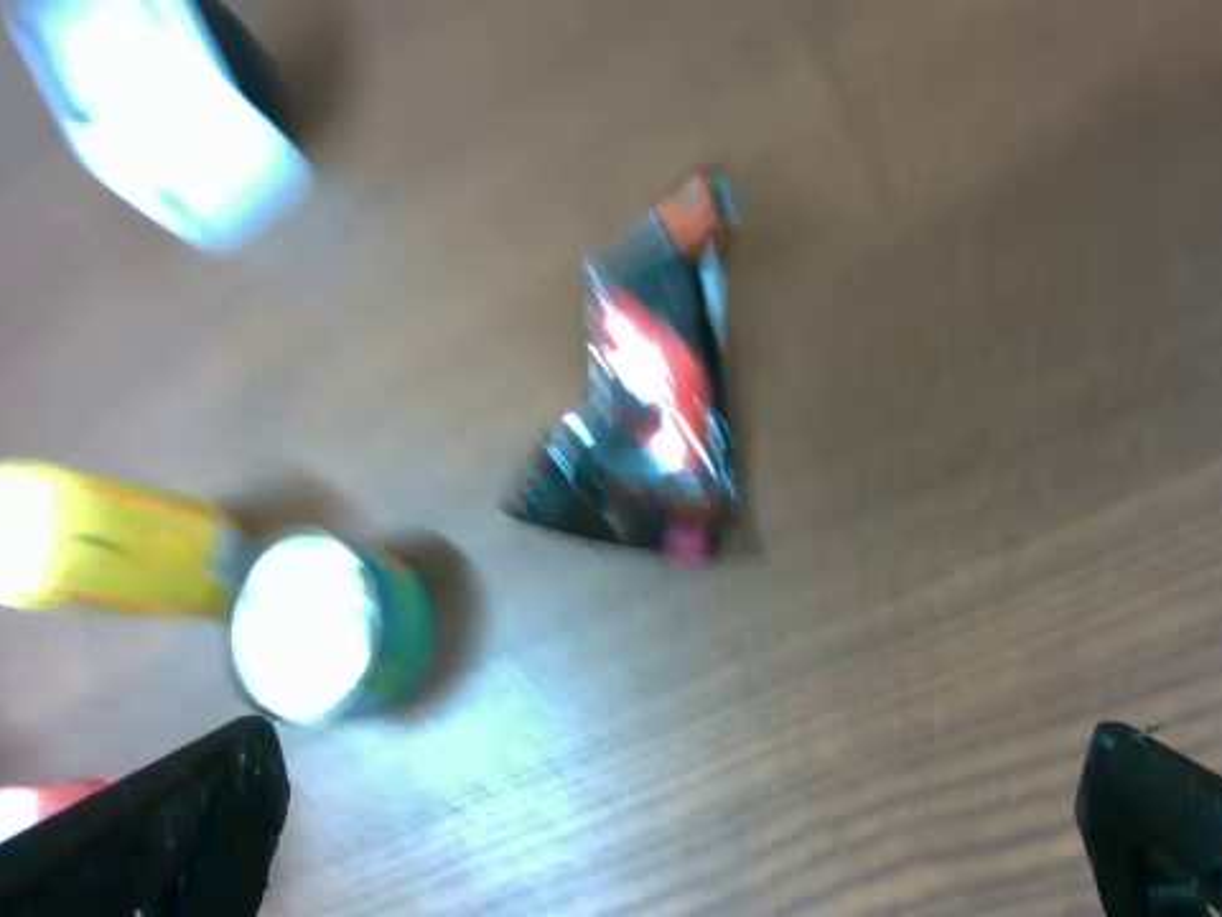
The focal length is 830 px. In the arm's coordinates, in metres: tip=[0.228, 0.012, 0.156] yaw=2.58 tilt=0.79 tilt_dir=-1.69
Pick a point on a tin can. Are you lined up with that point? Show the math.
Tin can: at (64, 538)
Spot straight below the gripper: (911, 711)
Gap right in the picture ≈ -0.305 m
Gap up in the picture ≈ 0.060 m
Picture right, in the arm's axes = (cos(yaw), sin(yaw)) = (cos(2.58), sin(2.58)) = (-0.846, 0.533)
Picture up, in the arm's axes = (-sin(yaw), cos(yaw)) = (-0.533, -0.846)
Move = gap right × picture right + gap up × picture up = -0.305 × (-0.846, 0.533) + 0.060 × (-0.533, -0.846) = (0.226, -0.213) m
Target = tip + move = (0.228, 0.012) + (0.226, -0.213) = (0.454, -0.201) m
Distance to move = √(0.226² + (-0.213)²) = 0.311 m
Lined up (within 0.02 m)? 0.311 ≥ 0.02, so no
